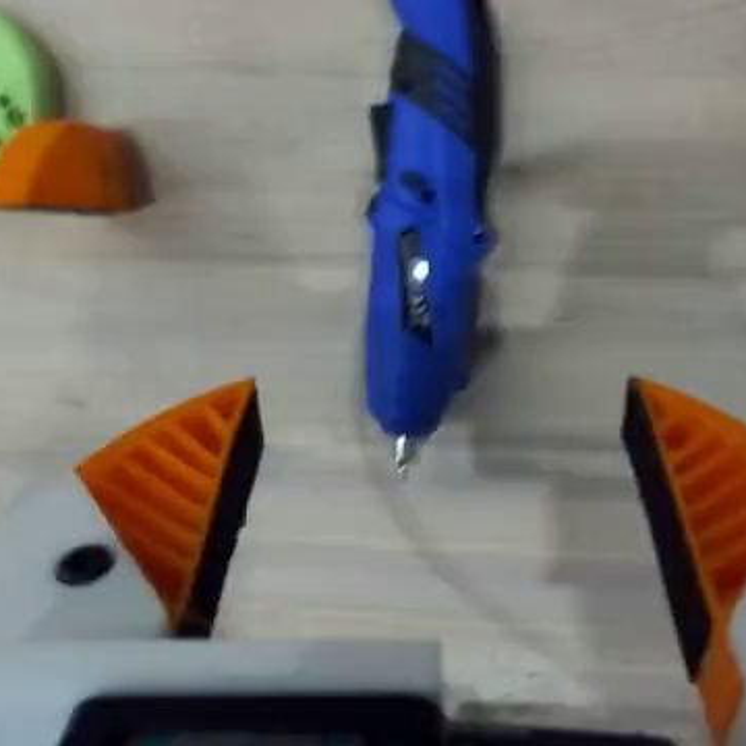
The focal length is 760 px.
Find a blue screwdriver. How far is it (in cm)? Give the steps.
Pixel: (429, 218)
Opposite edges: (369, 231), (489, 235)
Size in pixels = sqrt((489 - 369)^2 + (235 - 231)^2) = 120 px
Actual size: about 5.3 cm
Distance from the camera = focal length * actual size / size in pixels = 760 * 5.3 / 120 = 33.6 cm
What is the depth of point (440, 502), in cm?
38.8
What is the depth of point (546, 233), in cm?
36.1
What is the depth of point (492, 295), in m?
0.368
